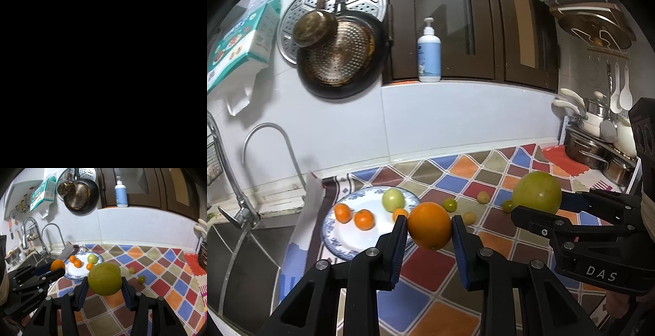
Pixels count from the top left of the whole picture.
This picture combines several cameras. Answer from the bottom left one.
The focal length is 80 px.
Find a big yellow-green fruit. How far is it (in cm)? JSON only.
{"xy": [105, 278], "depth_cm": 8.5}
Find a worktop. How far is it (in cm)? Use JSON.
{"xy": [152, 271], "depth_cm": 29.4}
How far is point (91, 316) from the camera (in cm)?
18.1
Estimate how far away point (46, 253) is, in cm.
55.3
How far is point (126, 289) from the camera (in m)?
0.083
